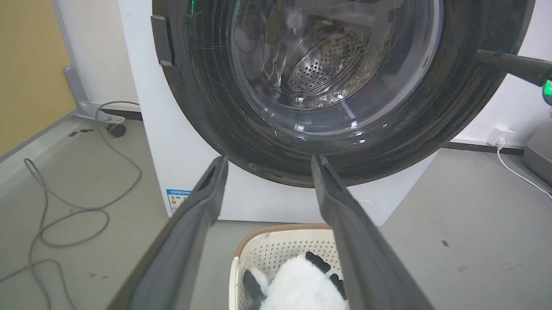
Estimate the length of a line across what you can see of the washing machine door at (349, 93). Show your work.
Physical size ≈ 50.0 cm
Opposite edges: (173, 93), (493, 93)
Size in pixels = 493 - 173 = 320 px
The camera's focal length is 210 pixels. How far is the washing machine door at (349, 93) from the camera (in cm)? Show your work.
Depth = focal length · physical size / size in pixels = 210 · 50.0 / 320 = 32.8 cm
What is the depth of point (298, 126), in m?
0.422
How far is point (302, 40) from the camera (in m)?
0.360
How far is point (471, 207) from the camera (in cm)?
77.8
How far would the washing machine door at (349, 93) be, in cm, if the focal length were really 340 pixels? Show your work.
Depth = focal length · physical size / size in pixels = 340 · 50.0 / 320 = 53.1 cm
